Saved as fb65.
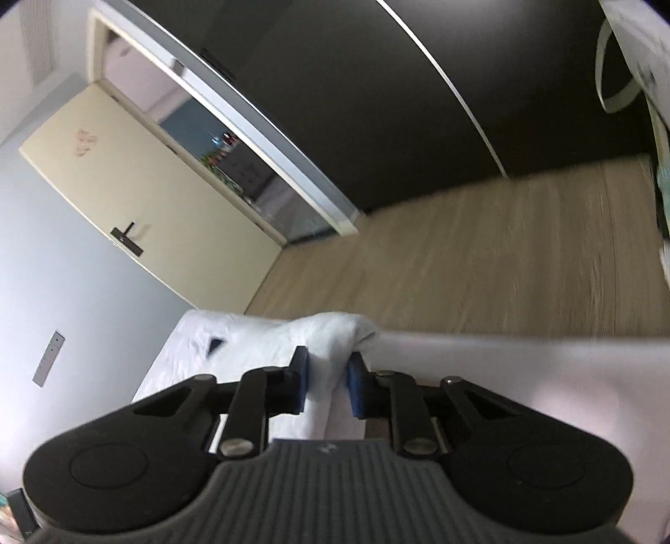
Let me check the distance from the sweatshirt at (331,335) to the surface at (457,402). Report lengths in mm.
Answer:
around 62 millimeters
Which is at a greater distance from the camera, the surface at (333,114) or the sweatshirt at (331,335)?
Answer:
the surface at (333,114)
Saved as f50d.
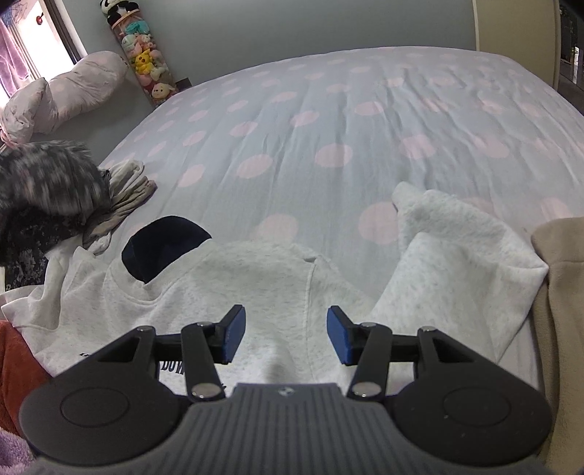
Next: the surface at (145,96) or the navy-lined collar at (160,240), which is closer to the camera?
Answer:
the navy-lined collar at (160,240)
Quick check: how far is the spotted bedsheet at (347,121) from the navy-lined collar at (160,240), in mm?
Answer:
around 408 millimeters
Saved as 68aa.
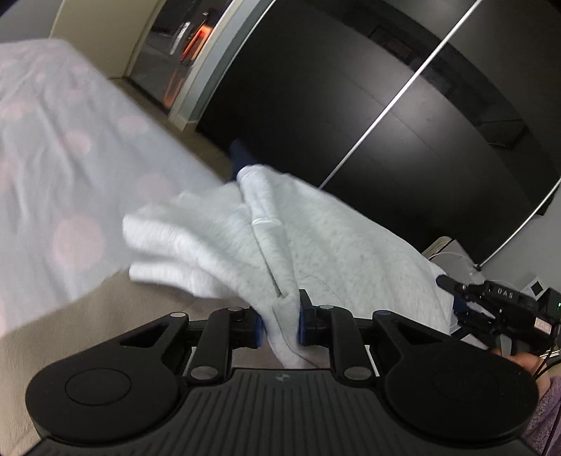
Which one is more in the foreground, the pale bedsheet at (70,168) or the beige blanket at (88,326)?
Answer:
the beige blanket
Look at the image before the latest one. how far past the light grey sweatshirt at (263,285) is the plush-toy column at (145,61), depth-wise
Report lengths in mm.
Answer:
around 1287 millimeters
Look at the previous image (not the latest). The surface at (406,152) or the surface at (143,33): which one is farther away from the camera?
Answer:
the surface at (143,33)
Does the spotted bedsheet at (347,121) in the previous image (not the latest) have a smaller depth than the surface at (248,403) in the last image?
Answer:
nope
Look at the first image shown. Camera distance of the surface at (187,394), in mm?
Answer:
around 80 millimeters
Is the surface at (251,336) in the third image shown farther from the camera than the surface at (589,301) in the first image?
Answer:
nope
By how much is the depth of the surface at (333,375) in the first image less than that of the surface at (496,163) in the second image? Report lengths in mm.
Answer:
195 millimeters
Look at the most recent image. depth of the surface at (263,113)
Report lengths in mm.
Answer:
around 1349 millimeters
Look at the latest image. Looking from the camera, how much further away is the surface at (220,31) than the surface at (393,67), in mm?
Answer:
around 149 millimeters
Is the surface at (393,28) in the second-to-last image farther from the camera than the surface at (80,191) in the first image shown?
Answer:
nope
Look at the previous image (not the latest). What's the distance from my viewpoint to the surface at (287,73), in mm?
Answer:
around 824 millimeters
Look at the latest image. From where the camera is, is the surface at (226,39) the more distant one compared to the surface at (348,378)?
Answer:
yep
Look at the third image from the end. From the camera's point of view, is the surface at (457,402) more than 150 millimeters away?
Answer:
nope
